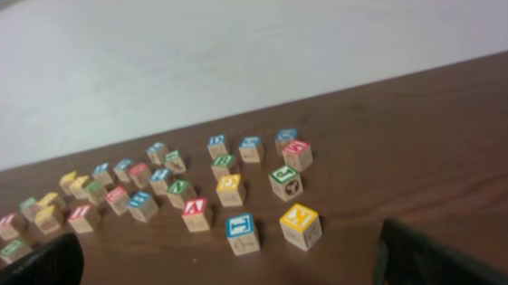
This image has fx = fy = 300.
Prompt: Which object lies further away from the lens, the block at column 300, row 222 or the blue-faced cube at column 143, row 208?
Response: The blue-faced cube

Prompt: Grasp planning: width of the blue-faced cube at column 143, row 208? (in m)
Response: About 0.036 m

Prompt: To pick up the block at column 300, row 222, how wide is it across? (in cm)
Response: About 4.1 cm

